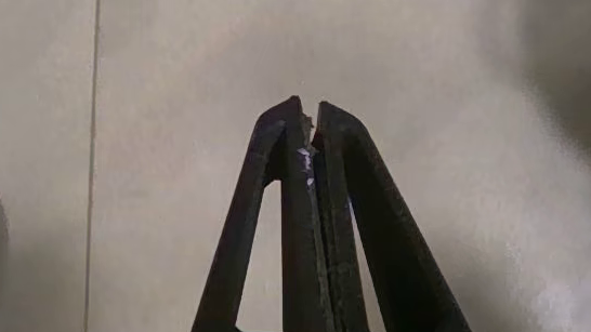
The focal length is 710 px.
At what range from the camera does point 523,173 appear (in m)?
0.799

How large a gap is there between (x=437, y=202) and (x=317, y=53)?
217 millimetres

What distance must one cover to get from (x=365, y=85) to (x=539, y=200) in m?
0.229

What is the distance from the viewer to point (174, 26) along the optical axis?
2.688 feet

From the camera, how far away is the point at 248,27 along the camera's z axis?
82.0cm

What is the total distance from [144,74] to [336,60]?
8.75 inches

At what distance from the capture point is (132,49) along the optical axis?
815 millimetres

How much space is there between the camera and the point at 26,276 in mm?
774

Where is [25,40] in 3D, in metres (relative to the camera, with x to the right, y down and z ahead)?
(-0.320, -0.150, 0.813)

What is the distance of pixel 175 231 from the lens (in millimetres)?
786

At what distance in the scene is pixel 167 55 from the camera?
2.672ft

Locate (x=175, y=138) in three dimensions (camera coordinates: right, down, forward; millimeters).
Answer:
(-137, -33, 801)

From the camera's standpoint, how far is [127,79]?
0.810 m

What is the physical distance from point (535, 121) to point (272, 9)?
1.064ft

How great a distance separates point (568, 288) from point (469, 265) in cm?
10.8

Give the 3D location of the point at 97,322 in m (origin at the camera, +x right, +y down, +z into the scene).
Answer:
(-0.218, 0.172, 0.769)

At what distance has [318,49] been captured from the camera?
81.8cm
